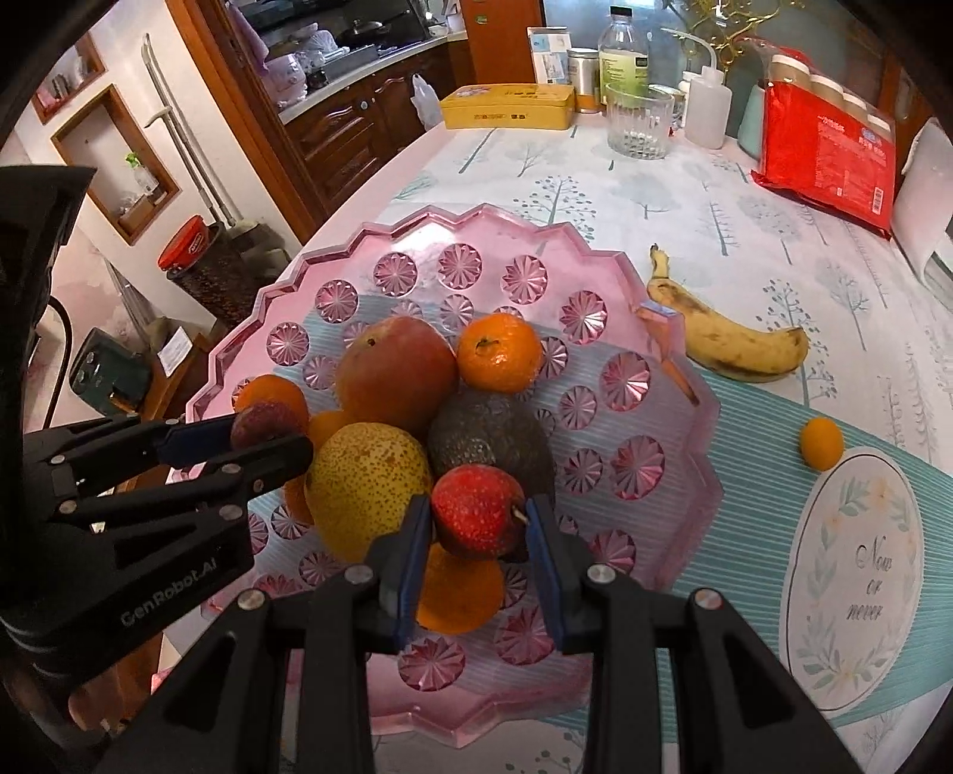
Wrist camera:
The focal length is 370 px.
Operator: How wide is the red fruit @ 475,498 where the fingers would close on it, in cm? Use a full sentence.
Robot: Edge to edge, the red fruit @ 475,498 spans 2.6 centimeters.
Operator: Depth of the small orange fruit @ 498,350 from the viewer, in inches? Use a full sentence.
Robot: The distance from the camera to the small orange fruit @ 498,350 is 6.9 inches.
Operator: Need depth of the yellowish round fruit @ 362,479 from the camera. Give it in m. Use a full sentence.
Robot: The z-distance from the camera to the yellowish round fruit @ 362,479 is 0.133 meters.
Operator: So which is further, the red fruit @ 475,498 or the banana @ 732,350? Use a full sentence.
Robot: Of the red fruit @ 475,498 and the banana @ 732,350, the one sitting further away is the banana.
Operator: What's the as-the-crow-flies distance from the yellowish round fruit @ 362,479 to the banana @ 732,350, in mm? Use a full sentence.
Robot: A string stretched from the yellowish round fruit @ 362,479 to the banana @ 732,350 would measure 215 millimeters.
